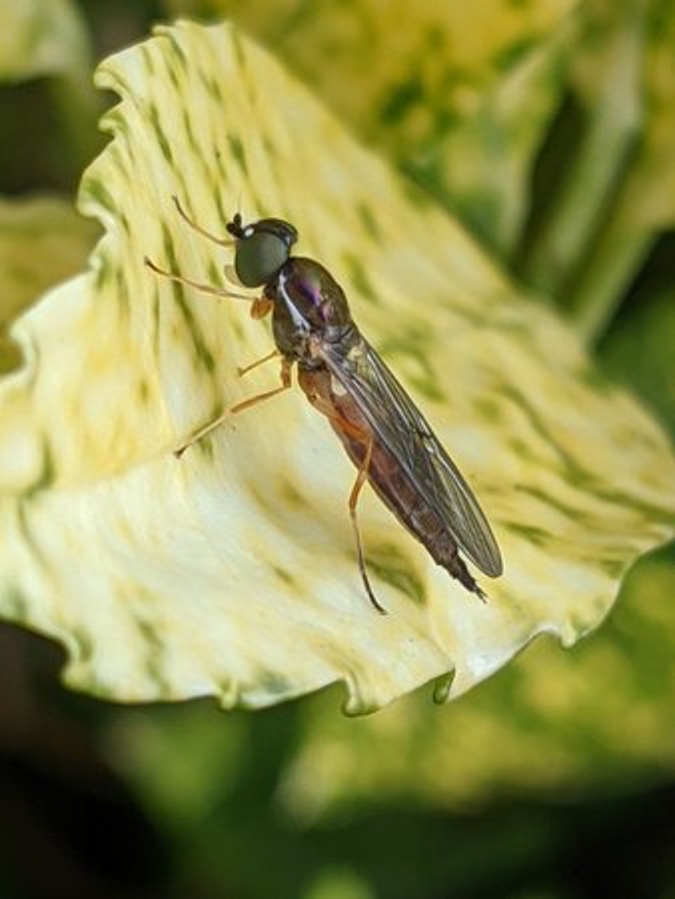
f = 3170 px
Question: So how far is the fly seen at <354, 398> from the surface at <604, 692> (cm)?
Answer: around 1.6 centimetres

Question: So how far is the surface at <486, 736> from the surface at <114, 586> (cm)?
Answer: around 2.7 centimetres

Question: Guess how far the fly seen at <354, 398> is from the lens. (in cm)
Answer: around 7.8 centimetres

Question: What distance separates the surface at <486, 736> from the camera (cm)?
Answer: around 8.9 centimetres

Question: Give me the range from the camera to the surface at <324, 452>. (in cm)
Answer: around 7.8 centimetres

Question: Depth-wise, the surface at <604, 692> or the surface at <114, 586>: which comes first?
Answer: the surface at <114, 586>

